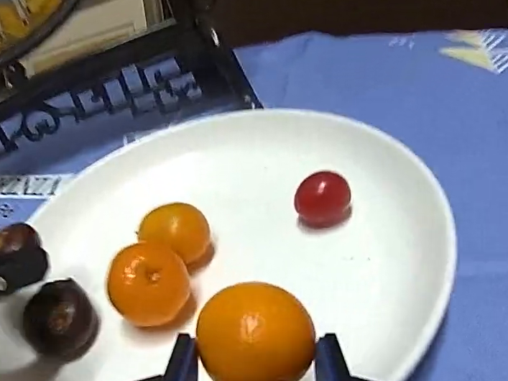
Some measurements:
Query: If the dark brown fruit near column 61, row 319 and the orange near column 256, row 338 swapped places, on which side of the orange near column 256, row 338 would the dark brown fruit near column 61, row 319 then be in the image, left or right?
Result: right
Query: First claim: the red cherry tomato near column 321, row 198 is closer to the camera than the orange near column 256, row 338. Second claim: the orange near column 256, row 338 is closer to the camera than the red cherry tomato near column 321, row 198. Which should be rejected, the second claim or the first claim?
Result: the first claim
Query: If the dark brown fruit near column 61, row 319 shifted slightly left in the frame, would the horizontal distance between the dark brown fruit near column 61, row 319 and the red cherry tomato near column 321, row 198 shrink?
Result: no
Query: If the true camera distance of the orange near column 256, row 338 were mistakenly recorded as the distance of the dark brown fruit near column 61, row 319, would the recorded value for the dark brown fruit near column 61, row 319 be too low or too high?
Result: too low
